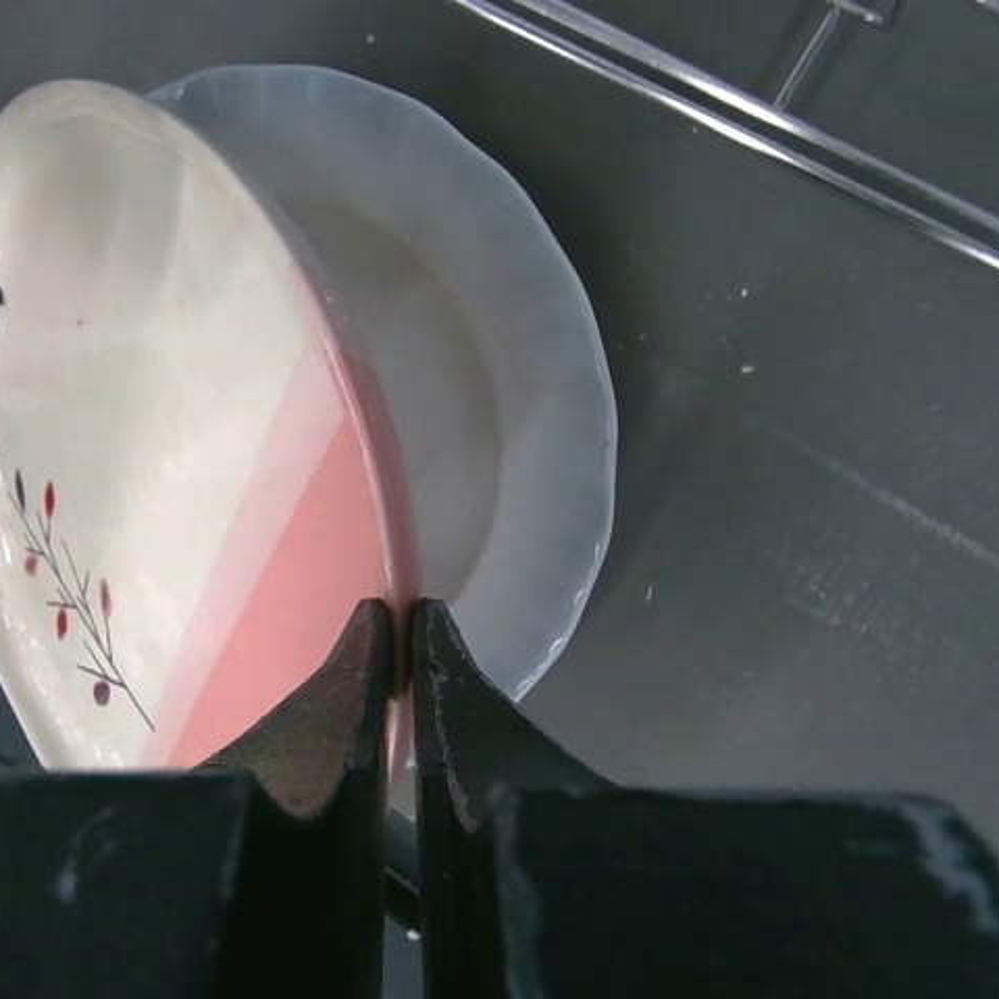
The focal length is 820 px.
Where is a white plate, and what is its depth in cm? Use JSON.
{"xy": [460, 290], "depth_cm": 21.6}
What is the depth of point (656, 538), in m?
0.25
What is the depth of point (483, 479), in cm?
22.9
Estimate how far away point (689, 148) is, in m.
0.22
